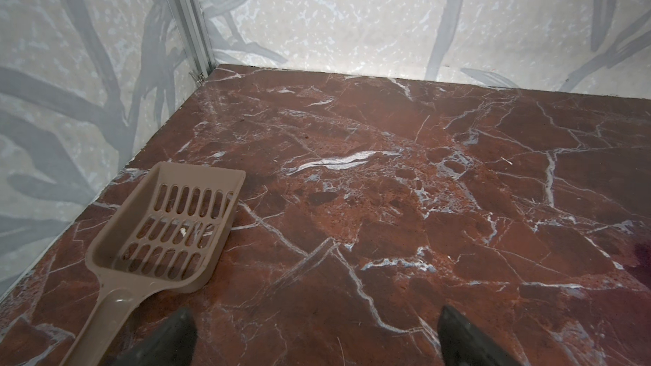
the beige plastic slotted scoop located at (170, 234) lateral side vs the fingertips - left
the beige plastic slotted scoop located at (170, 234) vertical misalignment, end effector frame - 39 millimetres down
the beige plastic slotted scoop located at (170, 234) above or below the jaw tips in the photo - above
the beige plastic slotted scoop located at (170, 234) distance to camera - 199 millimetres
